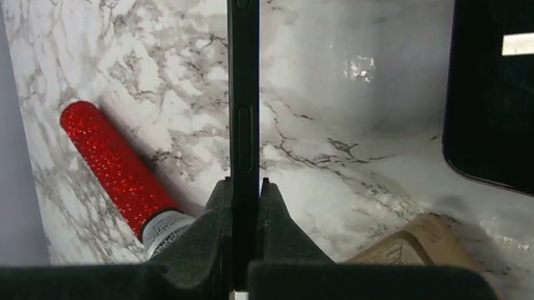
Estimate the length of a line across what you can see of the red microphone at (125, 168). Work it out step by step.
Actual size: about 3.8 cm
Edge pixels: (103, 187), (138, 158)
Size in the image = sqrt((138 - 103)^2 + (187 - 158)^2) = 45 px
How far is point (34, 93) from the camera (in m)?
0.60
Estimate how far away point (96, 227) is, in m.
0.51
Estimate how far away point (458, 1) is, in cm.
14.2
